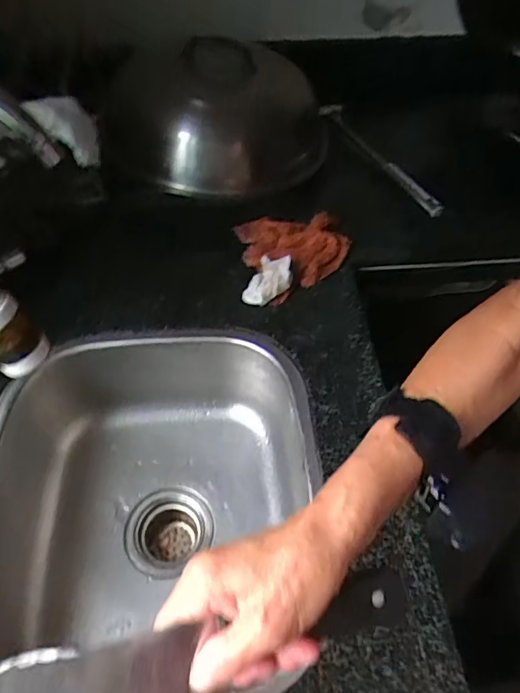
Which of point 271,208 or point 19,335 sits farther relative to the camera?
point 271,208

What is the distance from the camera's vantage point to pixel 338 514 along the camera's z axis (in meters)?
0.292

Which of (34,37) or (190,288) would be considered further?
(34,37)

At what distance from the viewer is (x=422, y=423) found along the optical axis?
1.078 ft

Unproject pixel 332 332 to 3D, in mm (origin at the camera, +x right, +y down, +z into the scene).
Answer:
(92, -18, 642)

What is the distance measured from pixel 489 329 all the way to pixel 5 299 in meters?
0.363

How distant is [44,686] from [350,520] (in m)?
0.190

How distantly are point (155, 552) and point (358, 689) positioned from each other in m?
0.366

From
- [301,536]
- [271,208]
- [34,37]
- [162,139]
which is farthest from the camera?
[34,37]

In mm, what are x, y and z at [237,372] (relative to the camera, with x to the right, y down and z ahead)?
(-31, 35, 692)

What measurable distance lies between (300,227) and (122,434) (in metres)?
0.383

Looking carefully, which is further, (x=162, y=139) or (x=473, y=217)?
(x=473, y=217)

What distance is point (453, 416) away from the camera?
0.337 m

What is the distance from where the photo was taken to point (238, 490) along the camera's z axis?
26.90 inches

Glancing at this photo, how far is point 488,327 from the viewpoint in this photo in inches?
14.78

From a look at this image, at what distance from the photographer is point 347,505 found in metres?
0.294

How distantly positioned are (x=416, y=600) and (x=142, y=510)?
1.205 feet

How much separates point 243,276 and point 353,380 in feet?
0.686

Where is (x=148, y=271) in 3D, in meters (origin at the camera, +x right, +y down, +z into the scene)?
(-0.161, -0.108, 0.732)

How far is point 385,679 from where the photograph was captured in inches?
16.32

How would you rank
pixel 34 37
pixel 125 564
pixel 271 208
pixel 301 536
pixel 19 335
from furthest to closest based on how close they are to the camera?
pixel 34 37, pixel 271 208, pixel 125 564, pixel 19 335, pixel 301 536

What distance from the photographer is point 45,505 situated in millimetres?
648

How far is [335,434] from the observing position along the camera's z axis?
55.6 cm
